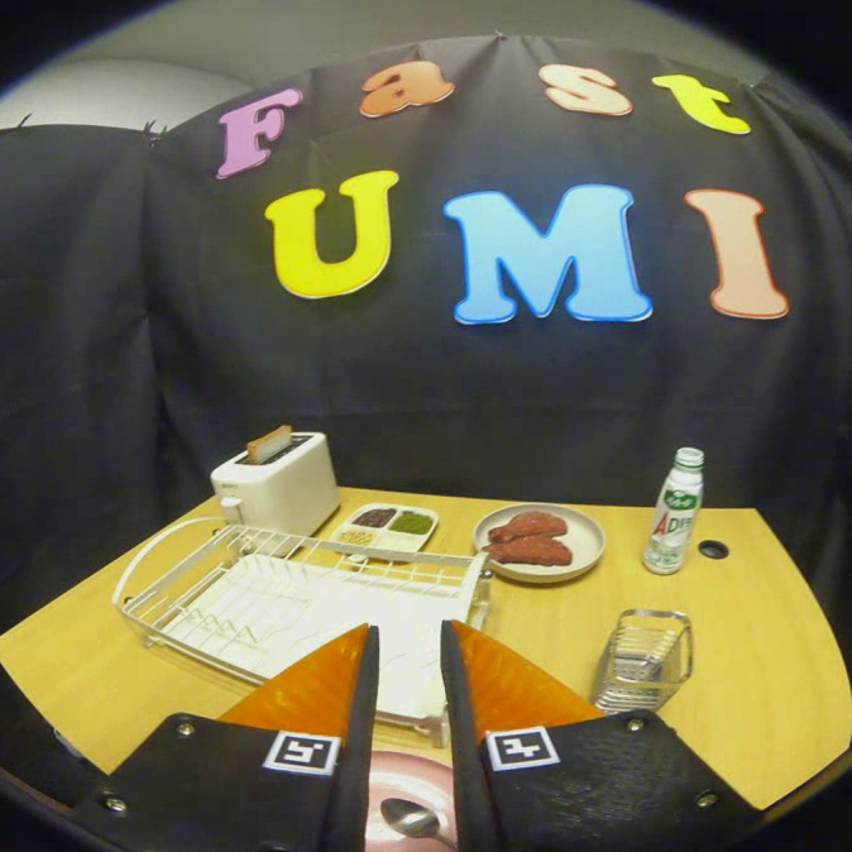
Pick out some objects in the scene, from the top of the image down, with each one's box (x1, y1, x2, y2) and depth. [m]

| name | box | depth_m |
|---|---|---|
| colorful letter | [265, 171, 398, 298] | 0.762 |
| colorful letter | [444, 185, 652, 325] | 0.568 |
| white toaster | [211, 430, 340, 536] | 0.651 |
| white bottle | [643, 447, 704, 574] | 0.449 |
| white bowl | [473, 503, 607, 583] | 0.601 |
| white divided tray | [330, 503, 439, 552] | 0.689 |
| brown sausage | [488, 511, 568, 544] | 0.655 |
| white dish rack | [115, 525, 492, 746] | 0.510 |
| brown sausage | [485, 536, 573, 566] | 0.577 |

